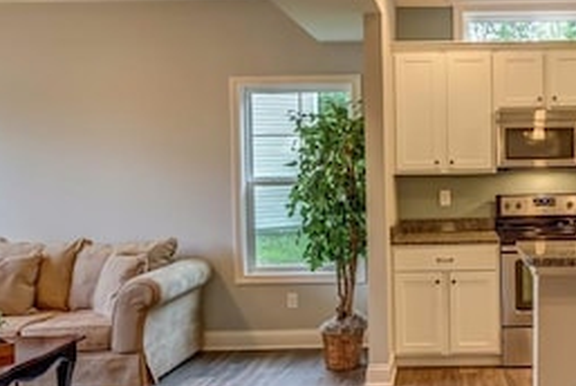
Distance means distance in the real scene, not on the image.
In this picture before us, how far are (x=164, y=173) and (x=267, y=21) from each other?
57.6 inches

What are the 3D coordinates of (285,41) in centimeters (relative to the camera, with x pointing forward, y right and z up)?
(550, 1, 121)

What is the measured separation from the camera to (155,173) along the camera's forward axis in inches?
227

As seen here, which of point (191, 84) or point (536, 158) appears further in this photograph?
point (191, 84)

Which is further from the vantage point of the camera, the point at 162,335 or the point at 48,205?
the point at 48,205

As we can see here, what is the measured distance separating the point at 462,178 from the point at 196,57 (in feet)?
7.62

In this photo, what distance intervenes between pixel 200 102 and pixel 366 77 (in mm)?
1688

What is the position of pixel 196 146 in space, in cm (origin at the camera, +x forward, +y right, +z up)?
(569, -67, 37)

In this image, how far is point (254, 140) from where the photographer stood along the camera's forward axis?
5.65 meters

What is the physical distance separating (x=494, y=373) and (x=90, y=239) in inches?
130

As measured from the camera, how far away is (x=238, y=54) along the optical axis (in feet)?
18.3

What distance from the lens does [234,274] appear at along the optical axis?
5.64 metres

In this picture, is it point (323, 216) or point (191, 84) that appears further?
point (191, 84)

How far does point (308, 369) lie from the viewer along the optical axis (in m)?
4.96

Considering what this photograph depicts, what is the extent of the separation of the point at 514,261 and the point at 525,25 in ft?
6.42

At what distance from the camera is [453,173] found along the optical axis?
5.00 metres

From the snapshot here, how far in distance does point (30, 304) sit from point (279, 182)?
1891mm

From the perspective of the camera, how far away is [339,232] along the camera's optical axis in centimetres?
476

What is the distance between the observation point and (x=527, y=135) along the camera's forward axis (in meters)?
4.69

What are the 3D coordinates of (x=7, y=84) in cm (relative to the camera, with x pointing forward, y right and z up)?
(600, -211, 87)

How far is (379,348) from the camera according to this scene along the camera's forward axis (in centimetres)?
446
